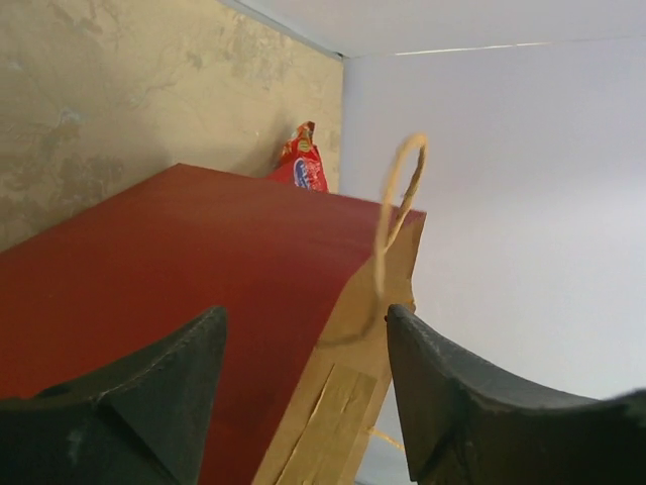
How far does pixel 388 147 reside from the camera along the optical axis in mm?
812

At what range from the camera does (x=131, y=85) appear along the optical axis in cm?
36.4

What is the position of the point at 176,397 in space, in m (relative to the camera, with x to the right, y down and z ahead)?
(-0.039, 0.039, 0.100)

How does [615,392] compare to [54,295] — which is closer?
[54,295]

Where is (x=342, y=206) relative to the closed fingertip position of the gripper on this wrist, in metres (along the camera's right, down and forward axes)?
(0.019, -0.054, 0.146)

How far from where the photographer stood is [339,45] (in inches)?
28.04

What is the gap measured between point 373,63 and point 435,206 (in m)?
0.316

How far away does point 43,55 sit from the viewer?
295 millimetres

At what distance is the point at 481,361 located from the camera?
3.63 inches

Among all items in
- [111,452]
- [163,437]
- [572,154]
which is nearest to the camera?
[111,452]

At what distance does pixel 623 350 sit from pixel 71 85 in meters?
0.899

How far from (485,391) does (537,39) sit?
2.508 feet

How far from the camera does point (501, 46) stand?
69.6 cm

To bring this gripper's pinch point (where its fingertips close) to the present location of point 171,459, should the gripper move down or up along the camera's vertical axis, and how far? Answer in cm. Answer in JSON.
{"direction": "down", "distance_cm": 2.8}

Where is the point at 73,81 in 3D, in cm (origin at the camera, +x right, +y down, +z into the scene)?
(-20.8, -13.4, 31.7)

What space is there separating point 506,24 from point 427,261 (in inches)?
17.33

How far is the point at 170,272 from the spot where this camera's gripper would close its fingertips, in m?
0.118

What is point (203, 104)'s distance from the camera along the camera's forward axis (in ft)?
1.473

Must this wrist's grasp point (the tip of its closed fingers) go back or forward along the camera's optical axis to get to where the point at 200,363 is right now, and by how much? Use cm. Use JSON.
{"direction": "back", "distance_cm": 2.9}

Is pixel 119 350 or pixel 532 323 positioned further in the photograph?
pixel 532 323

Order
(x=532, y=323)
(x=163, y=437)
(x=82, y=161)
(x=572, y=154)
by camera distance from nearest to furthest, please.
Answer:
(x=163, y=437), (x=82, y=161), (x=572, y=154), (x=532, y=323)

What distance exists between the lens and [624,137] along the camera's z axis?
25.50 inches

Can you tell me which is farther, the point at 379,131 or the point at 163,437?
the point at 379,131

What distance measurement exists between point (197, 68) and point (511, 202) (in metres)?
0.590

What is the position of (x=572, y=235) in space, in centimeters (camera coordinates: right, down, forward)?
(44.4, -1.8, 70.5)

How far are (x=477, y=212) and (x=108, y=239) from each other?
2.193 feet

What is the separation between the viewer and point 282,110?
595 millimetres
